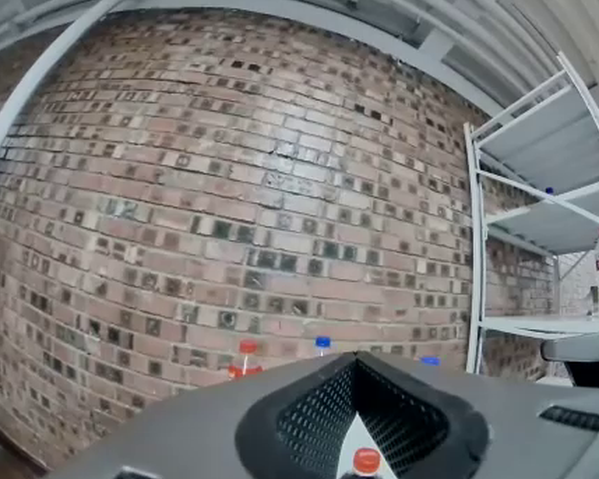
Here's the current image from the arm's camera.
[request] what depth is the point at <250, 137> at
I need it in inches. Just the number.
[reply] 27.5
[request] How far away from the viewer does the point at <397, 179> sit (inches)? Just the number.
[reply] 28.9
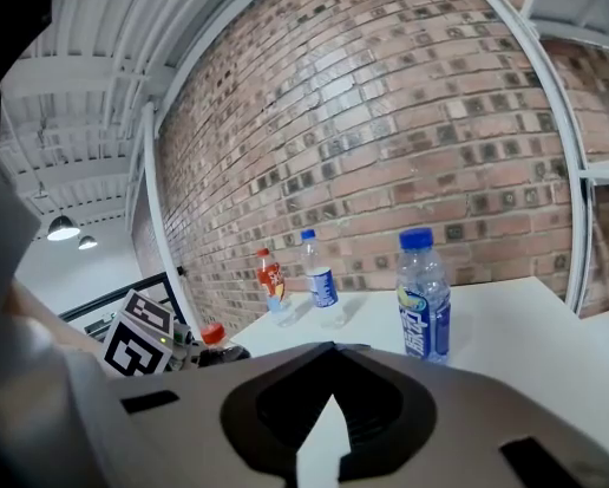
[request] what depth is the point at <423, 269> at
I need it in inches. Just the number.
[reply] 7.2
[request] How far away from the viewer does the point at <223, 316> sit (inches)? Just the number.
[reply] 49.8
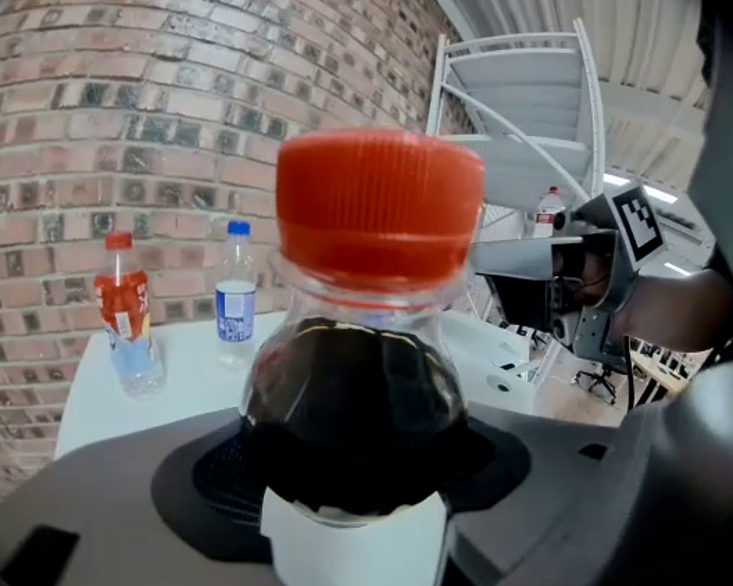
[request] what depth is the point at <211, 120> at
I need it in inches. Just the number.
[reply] 10.8
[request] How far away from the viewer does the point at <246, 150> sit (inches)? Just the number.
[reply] 13.7
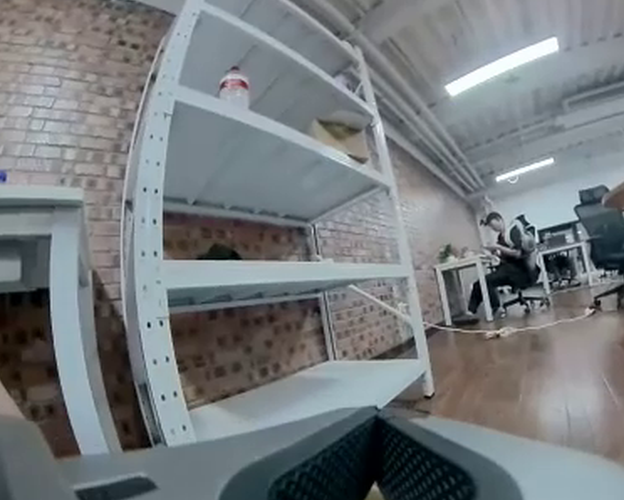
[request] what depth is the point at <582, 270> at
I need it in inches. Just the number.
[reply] 110.1
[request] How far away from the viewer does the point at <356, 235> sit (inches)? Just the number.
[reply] 75.2
